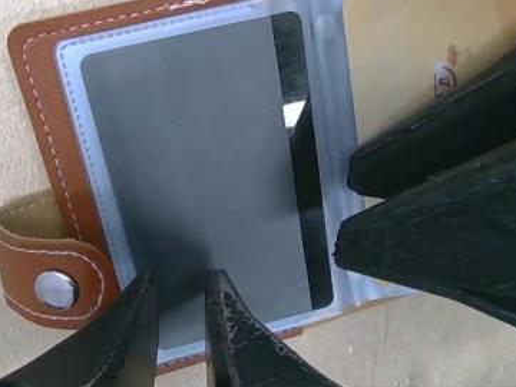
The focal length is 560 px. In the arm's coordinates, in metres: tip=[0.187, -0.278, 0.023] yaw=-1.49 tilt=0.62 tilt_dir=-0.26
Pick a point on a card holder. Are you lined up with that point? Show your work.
Card holder: at (199, 115)
Going straight down, the gripper lands at: (176, 272)
Gap right in the image ~ 0.007 m
Gap up in the image ~ 0.044 m
Image right, in the arm's axes = (cos(yaw), sin(yaw)) = (cos(-1.49), sin(-1.49)) = (0.081, -0.997)
Image up, in the arm's axes = (-sin(yaw), cos(yaw)) = (0.997, 0.081)
Move = gap right * image right + gap up * image up = 0.007 * (0.081, -0.997) + 0.044 * (0.997, 0.081) = (0.044, -0.003) m
New position = tip + move = (0.187, -0.278) + (0.044, -0.003) = (0.231, -0.281) m
Length of the move = sqrt(0.044**2 + (-0.003)**2) = 0.044 m
Lined up (within 0.02 m)? 0.044 >= 0.02, so no
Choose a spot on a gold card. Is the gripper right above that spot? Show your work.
Gold card: at (423, 36)
Going straight down, the gripper lands at: (176, 272)
Gap right in the image ~ 0.068 m
Gap up in the image ~ 0.064 m
Image right, in the arm's axes = (cos(yaw), sin(yaw)) = (cos(-1.49), sin(-1.49)) = (0.081, -0.997)
Image up, in the arm's axes = (-sin(yaw), cos(yaw)) = (0.997, 0.081)
Move = gap right * image right + gap up * image up = 0.068 * (0.081, -0.997) + 0.064 * (0.997, 0.081) = (0.069, -0.063) m
New position = tip + move = (0.187, -0.278) + (0.069, -0.063) = (0.256, -0.341) m
Length of the move = sqrt(0.069**2 + (-0.063)**2) = 0.093 m
Lined up (within 0.02 m)? 0.093 >= 0.02, so no
